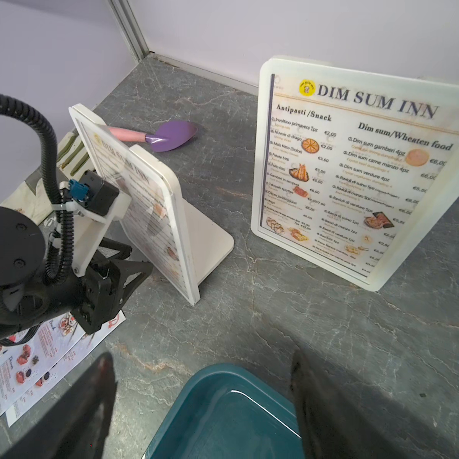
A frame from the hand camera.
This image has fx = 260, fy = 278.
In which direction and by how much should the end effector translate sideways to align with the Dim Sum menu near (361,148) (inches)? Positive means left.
-5.1

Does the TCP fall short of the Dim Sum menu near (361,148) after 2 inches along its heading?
Yes

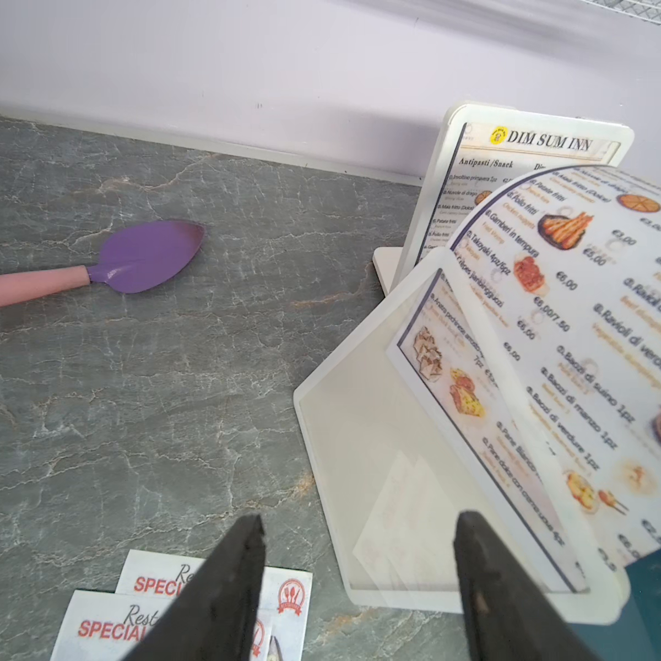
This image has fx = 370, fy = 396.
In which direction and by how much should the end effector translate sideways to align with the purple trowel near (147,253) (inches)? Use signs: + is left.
+8.1

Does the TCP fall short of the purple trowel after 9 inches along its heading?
Yes

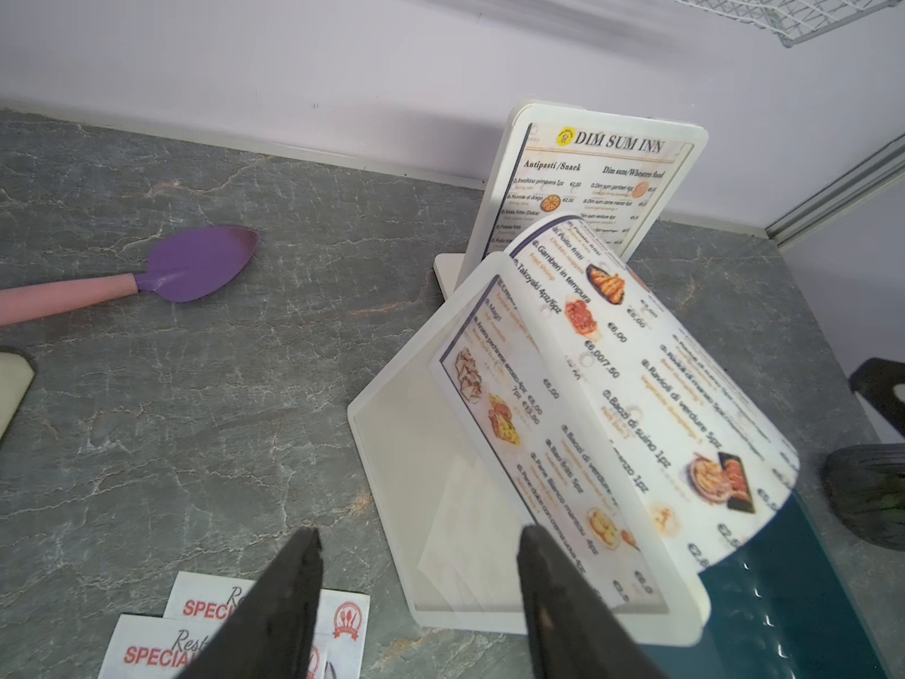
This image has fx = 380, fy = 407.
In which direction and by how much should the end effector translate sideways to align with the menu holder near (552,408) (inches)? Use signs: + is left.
-2.5

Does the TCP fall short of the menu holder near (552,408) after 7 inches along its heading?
No

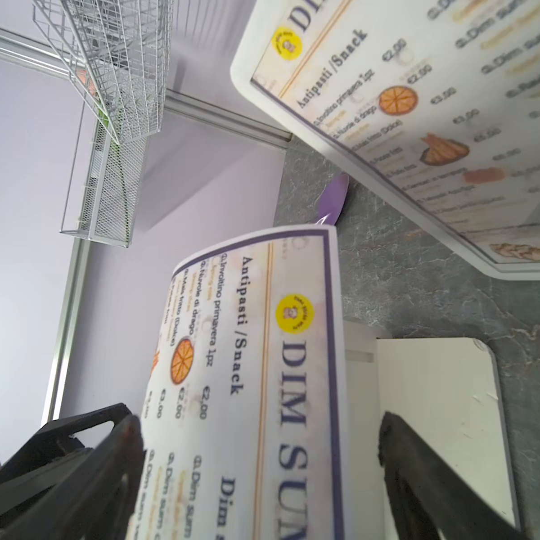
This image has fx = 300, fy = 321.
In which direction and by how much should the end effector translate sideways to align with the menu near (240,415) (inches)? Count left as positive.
+0.3

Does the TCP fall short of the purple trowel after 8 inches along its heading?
Yes

